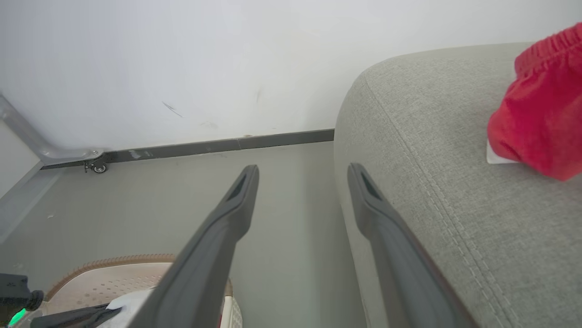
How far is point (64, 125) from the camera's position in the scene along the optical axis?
0.702 m

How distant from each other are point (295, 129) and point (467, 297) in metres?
0.645

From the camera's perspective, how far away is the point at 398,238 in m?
0.071

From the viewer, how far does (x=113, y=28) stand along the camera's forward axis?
20.44 inches

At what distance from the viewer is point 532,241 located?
0.125 metres

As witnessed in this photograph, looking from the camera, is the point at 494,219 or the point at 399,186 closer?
the point at 494,219

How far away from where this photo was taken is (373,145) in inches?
10.18

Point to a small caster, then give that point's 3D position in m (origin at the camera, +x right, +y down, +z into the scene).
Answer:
[97,169], at (-0.665, 0.021, 0.766)

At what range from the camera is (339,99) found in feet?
2.198

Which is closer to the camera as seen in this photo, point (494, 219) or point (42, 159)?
point (494, 219)

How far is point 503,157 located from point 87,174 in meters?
1.070

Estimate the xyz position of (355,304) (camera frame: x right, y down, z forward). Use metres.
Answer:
(0.125, 0.265, 0.420)

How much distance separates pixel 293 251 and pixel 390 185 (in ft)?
1.146

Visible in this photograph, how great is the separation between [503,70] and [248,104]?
570mm

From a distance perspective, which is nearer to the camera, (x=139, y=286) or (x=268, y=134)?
(x=139, y=286)

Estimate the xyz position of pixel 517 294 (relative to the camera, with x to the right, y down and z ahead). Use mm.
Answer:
(126, 73, 117)

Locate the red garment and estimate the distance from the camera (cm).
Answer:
(541, 118), 12.9 cm

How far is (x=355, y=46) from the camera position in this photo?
22.22 inches

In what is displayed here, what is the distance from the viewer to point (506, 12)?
19.95 inches

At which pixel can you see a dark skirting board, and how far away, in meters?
(205, 146), 0.777 meters
